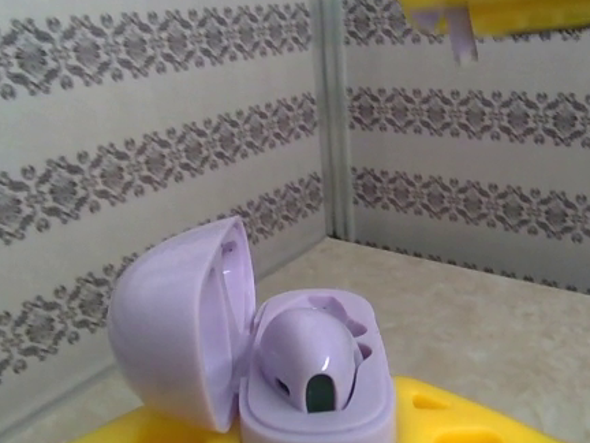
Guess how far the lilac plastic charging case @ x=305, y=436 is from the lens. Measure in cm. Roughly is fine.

6

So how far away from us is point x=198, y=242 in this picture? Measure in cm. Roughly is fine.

8

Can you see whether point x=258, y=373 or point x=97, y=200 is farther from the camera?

point x=97, y=200

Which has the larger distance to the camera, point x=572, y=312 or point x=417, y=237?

point x=417, y=237

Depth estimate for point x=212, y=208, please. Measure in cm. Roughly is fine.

73

